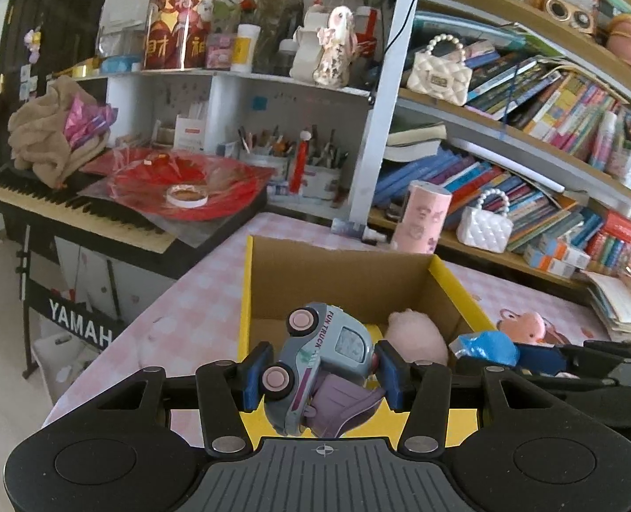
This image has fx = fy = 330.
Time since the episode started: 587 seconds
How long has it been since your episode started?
587 seconds
Is the distance from the camera to the point at (185,358) greater than the distance to the point at (431,99)? Reply YES or NO.
NO
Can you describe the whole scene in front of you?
A gripper is holding a toy vehicle near an open yellow box on a cloth-covered table. Behind it are shelves packed with books, handbags and assorted items. A keyboard stands on the left with a red plastic-wrapped item and some other things lying on it.
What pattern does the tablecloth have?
Pink and white checks
What distance is there between the toy truck @ (320,361) and the point at (60,362)? Roughly is fine.
129 cm
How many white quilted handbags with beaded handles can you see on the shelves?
Two
From the camera's viewpoint, is the toy truck @ (320,361) closer in than the point at (148,234)? Reply YES or NO.
YES
